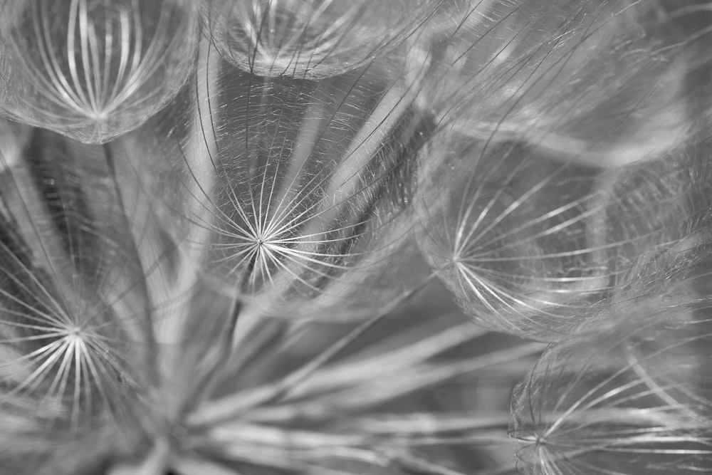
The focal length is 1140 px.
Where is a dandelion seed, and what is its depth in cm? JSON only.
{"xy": [296, 185], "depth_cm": 7.9}
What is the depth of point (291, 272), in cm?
8.2
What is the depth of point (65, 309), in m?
0.081
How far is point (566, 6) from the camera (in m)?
0.083
